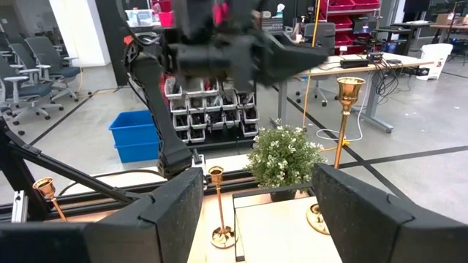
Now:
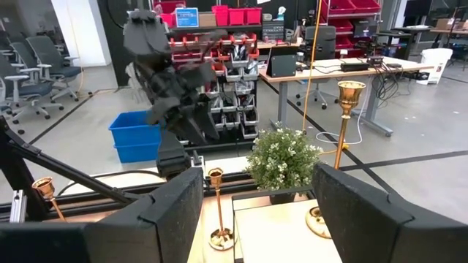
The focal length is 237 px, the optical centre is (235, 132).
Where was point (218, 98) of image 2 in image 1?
[217, 96]
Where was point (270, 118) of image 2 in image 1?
[270, 116]
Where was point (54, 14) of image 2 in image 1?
[52, 14]
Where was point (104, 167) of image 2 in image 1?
[105, 167]
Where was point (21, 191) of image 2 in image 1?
[22, 191]
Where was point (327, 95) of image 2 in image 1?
[327, 92]
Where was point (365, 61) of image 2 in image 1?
[364, 57]
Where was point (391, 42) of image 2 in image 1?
[391, 37]
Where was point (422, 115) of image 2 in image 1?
[422, 110]
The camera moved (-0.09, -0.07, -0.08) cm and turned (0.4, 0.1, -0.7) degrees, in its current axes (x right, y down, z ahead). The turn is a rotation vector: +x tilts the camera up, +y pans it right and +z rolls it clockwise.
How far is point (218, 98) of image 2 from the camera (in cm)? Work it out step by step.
Match in image 1: (217, 96)
Lens distortion: small
Corrected for the turn = (217, 96) rotated by (-0.4, -0.1, 0.7) degrees = (217, 97)
Disparity in x = 217 − 218 = -1 px, too small to triangulate
Estimated depth ≈ 236.5 cm
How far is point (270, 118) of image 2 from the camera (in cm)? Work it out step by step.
Match in image 1: (270, 116)
Lens distortion: small
Corrected for the turn = (270, 116) rotated by (-0.4, -0.1, 0.7) degrees = (270, 118)
Disparity in x = 270 − 270 = 0 px, too small to triangulate
Estimated depth ≈ 307.9 cm
